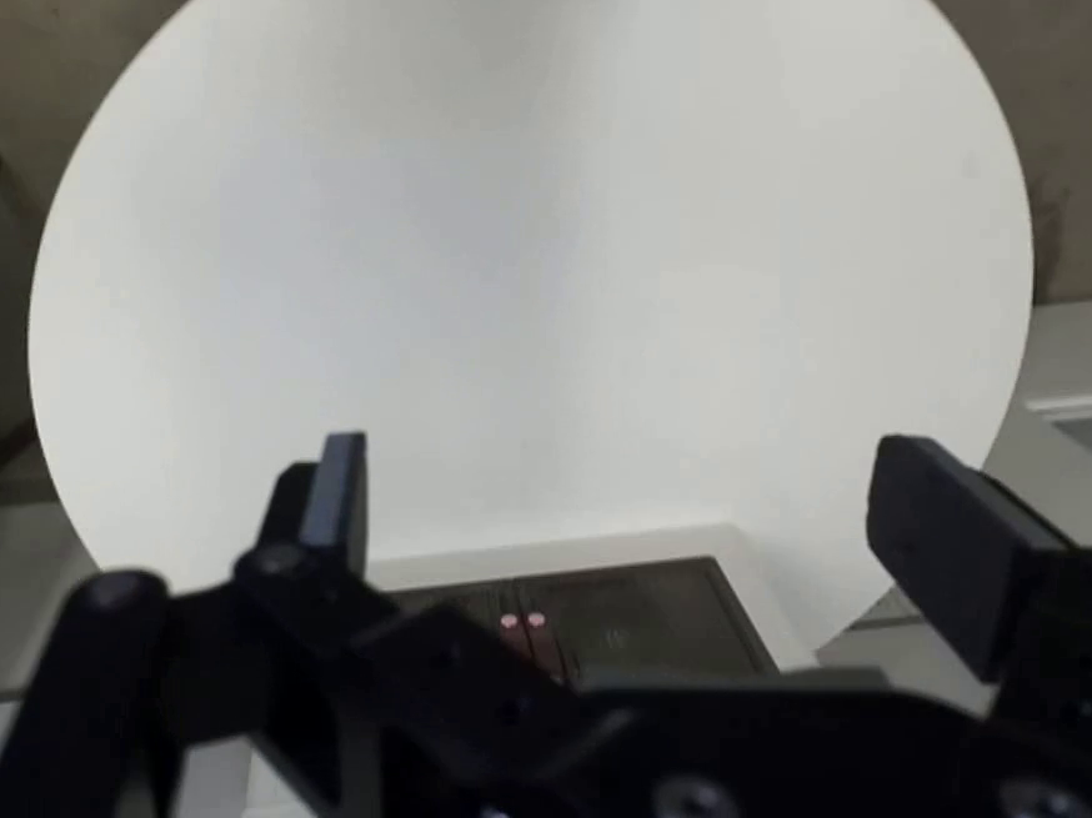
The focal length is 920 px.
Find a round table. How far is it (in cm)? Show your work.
Pixel: (539, 231)
Edges: (56, 198), (1029, 322)
Size in pixels = sqrt((1029 - 56)^2 + (322 - 198)^2) = 981 px
Physical size ≈ 86.8 cm
Depth = focal length * physical size / size in pixels = 920 * 86.8 / 981 = 81.4 cm
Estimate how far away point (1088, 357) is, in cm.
148.5
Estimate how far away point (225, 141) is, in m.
0.749
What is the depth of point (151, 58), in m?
0.727
